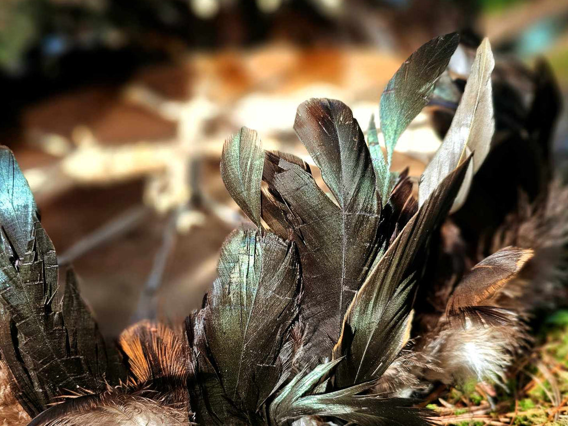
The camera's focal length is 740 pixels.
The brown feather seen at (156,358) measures 27 millimeters across.
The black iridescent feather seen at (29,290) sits 315 millimeters from the camera.
